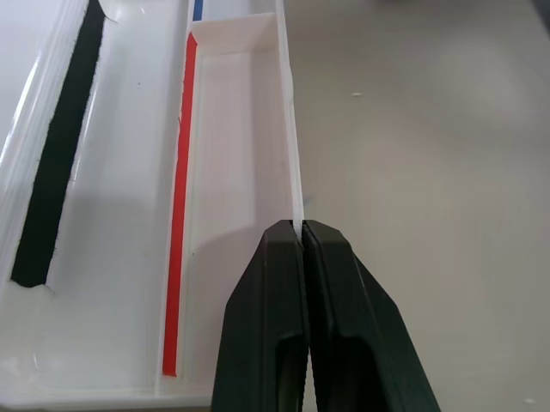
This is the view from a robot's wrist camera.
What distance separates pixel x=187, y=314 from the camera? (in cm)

10.1cm

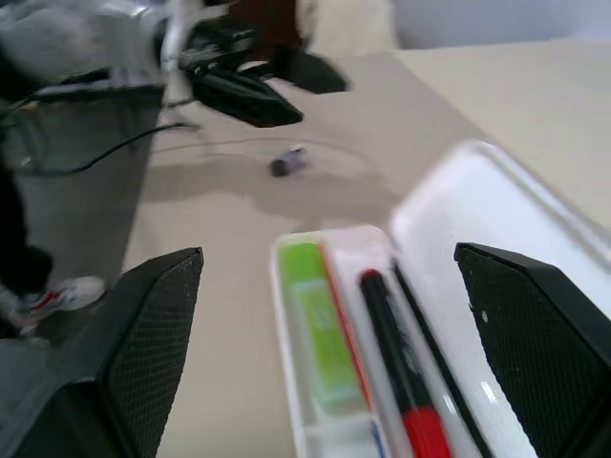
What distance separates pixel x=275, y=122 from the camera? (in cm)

25.0cm

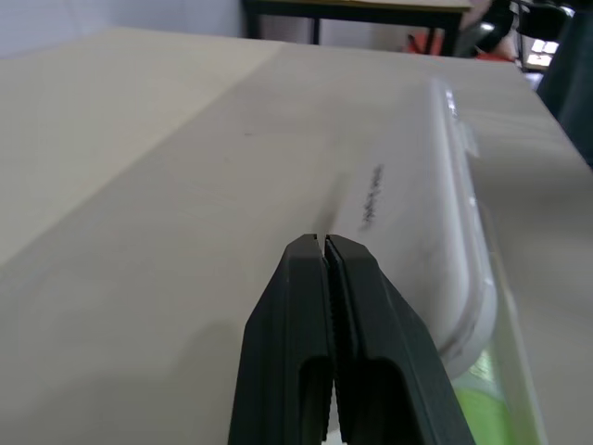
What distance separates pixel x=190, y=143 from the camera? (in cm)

34.9cm

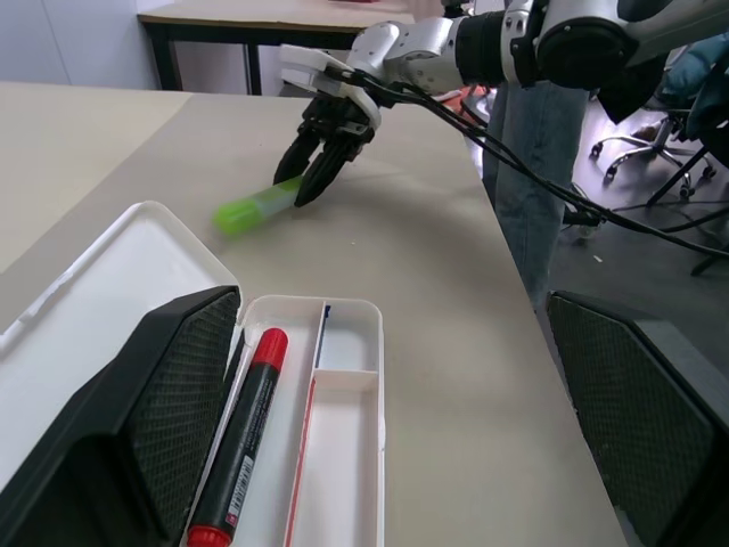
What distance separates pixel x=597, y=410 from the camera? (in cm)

8.0cm

